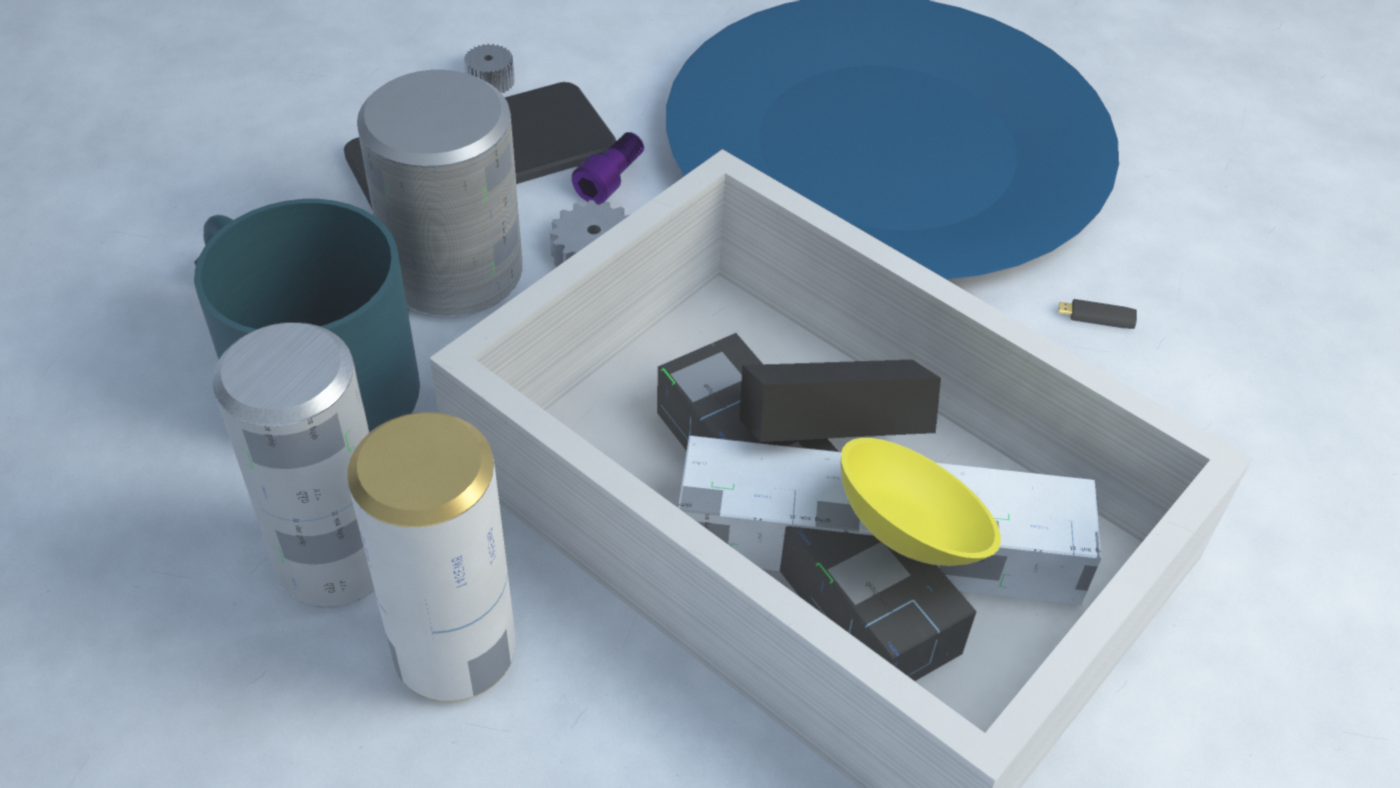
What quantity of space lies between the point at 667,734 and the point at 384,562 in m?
0.148

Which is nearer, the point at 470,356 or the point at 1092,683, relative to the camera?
the point at 1092,683

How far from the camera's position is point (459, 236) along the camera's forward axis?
70.3cm

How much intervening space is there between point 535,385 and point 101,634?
0.222m

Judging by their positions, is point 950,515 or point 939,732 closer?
point 939,732

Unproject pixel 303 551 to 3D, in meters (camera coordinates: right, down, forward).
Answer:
(-0.166, 0.066, 0.592)

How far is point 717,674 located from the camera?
612 millimetres

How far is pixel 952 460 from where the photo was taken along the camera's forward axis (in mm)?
693

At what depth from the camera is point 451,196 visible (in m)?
0.683

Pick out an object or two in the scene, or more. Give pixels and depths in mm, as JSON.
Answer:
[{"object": "block", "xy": [838, 399], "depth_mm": 633}]

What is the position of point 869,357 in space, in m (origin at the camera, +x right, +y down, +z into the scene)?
(0.087, -0.019, 0.724)

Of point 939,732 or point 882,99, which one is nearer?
point 939,732

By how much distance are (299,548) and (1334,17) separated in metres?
0.775

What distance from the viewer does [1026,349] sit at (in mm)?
644

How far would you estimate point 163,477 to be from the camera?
26.51 inches

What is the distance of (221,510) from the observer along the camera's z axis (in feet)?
2.172

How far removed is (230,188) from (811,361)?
0.351 m

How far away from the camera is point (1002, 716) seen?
0.521 metres
